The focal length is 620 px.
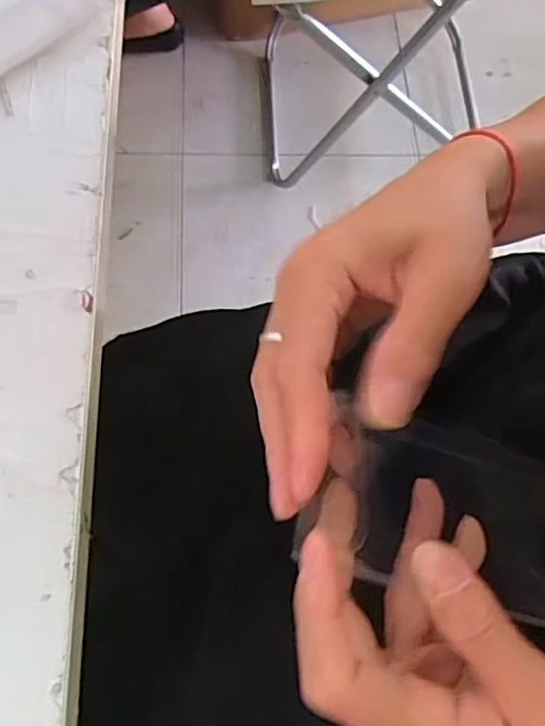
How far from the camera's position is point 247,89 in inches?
49.94

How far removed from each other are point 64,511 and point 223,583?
0.236 meters

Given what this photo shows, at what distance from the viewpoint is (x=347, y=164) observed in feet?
4.007

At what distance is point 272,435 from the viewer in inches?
8.91

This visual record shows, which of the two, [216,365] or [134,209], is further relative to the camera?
[134,209]

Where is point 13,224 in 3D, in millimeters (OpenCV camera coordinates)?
(-115, -62, 262)

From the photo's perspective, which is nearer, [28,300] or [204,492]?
[28,300]

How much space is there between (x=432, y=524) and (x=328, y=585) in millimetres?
75

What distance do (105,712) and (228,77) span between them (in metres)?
1.184

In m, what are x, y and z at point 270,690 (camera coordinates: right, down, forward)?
(-0.003, 0.216, 0.429)

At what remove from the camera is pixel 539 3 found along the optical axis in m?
1.428

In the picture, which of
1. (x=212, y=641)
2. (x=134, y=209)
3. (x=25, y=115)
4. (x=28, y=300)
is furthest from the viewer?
(x=134, y=209)

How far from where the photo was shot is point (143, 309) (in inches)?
42.12

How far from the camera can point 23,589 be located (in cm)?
21.6

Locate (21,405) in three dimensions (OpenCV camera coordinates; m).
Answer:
(-0.099, 0.016, 0.238)

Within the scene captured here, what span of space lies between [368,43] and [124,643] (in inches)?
52.65

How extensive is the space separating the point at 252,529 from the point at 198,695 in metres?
0.113

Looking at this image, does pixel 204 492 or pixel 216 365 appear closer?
pixel 204 492

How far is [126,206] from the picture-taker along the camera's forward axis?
1.117 m

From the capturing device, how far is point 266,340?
0.238 metres

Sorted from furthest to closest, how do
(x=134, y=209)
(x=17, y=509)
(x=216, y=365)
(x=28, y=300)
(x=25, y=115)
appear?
1. (x=134, y=209)
2. (x=216, y=365)
3. (x=25, y=115)
4. (x=28, y=300)
5. (x=17, y=509)

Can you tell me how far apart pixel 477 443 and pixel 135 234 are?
89.0 centimetres

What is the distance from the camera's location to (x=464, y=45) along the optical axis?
1.262 meters
